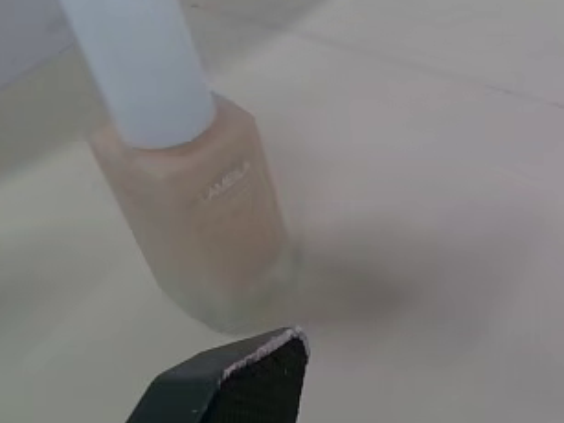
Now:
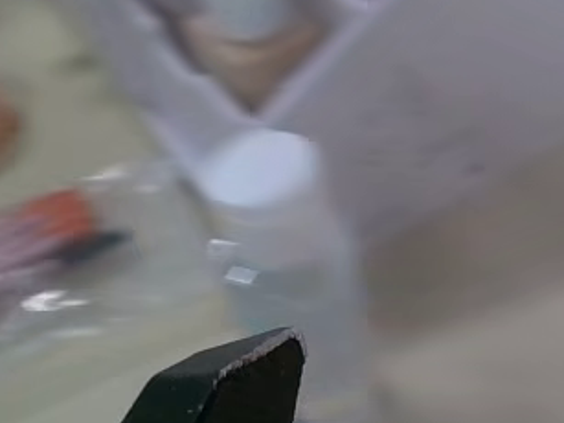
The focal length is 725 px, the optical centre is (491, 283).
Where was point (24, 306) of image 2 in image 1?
out of view
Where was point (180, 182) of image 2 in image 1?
out of view
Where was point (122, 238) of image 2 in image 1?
out of view
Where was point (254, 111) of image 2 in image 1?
out of view
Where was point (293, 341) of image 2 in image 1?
on the gripper
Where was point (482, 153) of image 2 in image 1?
out of view
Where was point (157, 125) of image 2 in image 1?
out of view
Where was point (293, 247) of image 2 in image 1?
out of view
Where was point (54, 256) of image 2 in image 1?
out of view
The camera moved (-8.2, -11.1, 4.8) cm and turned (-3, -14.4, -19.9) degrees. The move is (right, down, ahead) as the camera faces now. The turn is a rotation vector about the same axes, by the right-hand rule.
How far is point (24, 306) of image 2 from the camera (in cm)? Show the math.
Same point in image 1: out of view, so can't triangulate
Depth ≈ 23.9 cm
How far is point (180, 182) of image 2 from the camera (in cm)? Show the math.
Same point in image 1: out of view, so can't triangulate
Depth ≈ 27.5 cm
